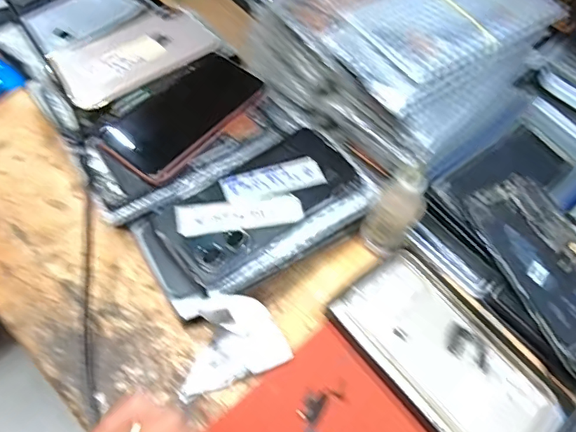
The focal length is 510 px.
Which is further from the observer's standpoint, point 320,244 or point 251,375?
point 320,244

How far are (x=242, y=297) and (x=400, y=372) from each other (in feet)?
0.429

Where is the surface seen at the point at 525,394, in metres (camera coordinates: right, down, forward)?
(0.176, 0.132, 0.382)

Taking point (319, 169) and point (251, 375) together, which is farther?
point (319, 169)

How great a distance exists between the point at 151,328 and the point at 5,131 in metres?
0.246

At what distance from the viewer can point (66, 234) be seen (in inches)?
16.65

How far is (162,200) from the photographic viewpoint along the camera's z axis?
1.405 feet

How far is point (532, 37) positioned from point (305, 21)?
0.182m

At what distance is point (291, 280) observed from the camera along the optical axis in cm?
42.0

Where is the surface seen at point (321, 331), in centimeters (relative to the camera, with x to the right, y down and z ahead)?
(2.6, 8.9, 39.6)

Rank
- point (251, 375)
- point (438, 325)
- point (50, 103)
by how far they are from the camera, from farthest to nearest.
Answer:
point (50, 103)
point (438, 325)
point (251, 375)

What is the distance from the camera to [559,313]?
38.3 cm

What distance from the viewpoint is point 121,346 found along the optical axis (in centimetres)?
37.8

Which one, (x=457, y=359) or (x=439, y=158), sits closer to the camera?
(x=457, y=359)

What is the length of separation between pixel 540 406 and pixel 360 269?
163mm

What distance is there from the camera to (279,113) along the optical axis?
0.480 metres

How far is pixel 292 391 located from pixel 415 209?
167mm

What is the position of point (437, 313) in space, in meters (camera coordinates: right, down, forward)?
(0.121, 0.078, 0.414)

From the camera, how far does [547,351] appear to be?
1.251ft

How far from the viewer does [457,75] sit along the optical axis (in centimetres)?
37.7

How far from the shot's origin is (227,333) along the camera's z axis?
0.380 m

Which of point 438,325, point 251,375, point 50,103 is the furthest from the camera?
point 50,103

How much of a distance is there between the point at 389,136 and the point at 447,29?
91 mm
